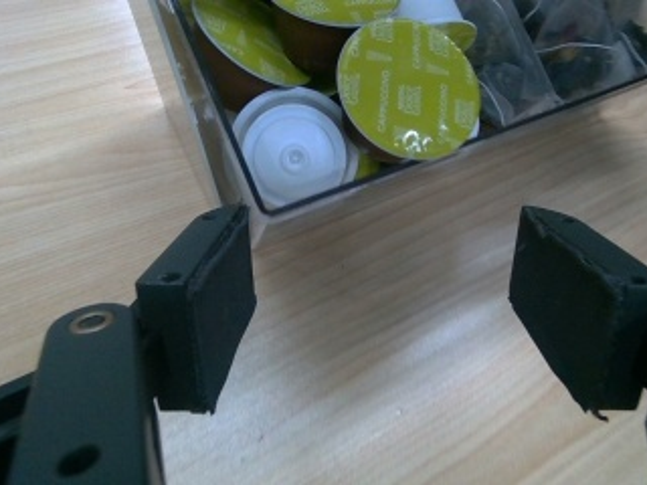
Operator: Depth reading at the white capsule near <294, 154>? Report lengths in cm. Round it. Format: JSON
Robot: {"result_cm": 15}
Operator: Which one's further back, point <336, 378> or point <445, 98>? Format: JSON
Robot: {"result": "point <336, 378>"}
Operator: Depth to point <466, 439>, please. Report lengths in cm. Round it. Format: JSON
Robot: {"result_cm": 17}
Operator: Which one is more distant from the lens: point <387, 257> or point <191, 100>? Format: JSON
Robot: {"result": "point <387, 257>"}
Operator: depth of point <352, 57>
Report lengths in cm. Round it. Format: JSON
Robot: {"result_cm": 15}
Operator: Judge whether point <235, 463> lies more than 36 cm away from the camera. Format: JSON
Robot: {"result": false}
